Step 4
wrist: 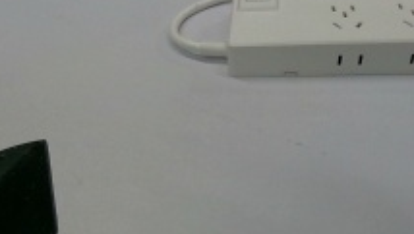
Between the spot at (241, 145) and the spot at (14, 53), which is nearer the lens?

spot at (241, 145)

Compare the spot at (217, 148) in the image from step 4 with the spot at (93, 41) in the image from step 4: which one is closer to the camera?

spot at (217, 148) in the image from step 4

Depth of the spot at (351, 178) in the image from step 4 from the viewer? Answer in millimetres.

205

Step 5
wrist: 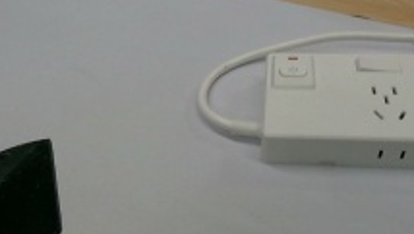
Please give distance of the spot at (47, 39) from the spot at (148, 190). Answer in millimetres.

221

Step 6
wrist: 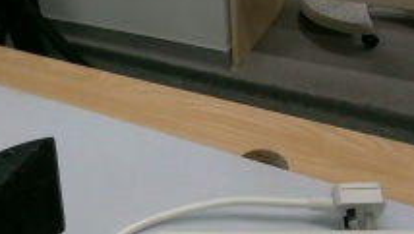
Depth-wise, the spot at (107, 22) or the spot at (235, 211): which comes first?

spot at (235, 211)

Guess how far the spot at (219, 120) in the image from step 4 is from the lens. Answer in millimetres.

248

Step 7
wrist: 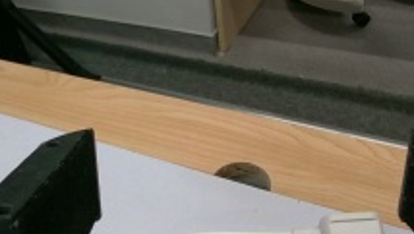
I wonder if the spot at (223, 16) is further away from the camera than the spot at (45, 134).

yep

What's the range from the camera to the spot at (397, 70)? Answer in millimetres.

1451

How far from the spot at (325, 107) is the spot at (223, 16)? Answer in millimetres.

512

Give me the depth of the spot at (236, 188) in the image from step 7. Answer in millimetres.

319

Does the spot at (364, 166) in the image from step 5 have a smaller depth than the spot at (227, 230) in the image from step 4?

nope

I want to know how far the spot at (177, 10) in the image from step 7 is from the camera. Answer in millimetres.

1589

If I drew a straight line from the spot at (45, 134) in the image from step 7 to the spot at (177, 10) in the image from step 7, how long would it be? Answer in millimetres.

1272

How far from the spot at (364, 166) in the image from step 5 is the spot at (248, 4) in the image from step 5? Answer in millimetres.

221

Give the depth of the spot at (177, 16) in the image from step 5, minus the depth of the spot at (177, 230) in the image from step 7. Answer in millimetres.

117

